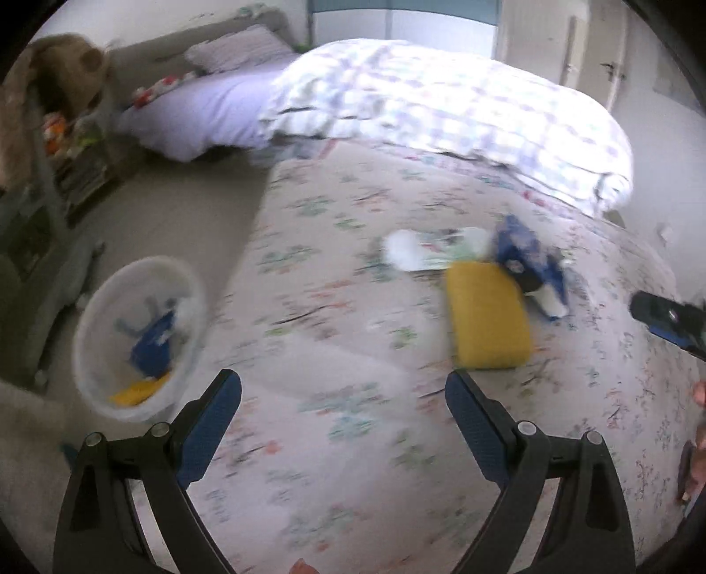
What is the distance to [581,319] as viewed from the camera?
0.215 metres

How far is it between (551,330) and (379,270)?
0.180 m

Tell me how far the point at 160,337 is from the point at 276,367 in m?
0.219

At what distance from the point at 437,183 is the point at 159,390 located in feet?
1.289

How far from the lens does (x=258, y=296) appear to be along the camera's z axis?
22.6 centimetres

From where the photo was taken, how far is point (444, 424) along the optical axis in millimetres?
167

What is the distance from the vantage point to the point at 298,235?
0.270 m

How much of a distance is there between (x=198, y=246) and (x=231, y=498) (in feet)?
2.385

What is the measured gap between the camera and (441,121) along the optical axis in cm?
32.1

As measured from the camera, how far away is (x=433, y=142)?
1.133 feet

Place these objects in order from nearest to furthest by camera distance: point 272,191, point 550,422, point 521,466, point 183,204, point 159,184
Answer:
point 521,466 → point 550,422 → point 272,191 → point 183,204 → point 159,184

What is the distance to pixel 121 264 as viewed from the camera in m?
0.670

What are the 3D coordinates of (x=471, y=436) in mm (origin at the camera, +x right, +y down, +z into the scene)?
(41, 44, 74)

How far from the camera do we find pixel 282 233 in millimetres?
271

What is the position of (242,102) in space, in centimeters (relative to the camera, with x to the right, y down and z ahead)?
(-26.5, -50.4, 53.8)

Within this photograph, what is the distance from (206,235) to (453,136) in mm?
703

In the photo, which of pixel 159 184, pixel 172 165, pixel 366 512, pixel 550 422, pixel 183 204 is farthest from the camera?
pixel 172 165

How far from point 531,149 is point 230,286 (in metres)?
0.417

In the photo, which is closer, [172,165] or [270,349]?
[270,349]

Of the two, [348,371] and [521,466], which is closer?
[521,466]

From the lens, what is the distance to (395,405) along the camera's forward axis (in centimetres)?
17.6

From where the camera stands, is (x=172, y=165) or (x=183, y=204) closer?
(x=183, y=204)

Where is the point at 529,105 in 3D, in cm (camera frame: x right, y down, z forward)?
(26.9, -28.2, 25.7)
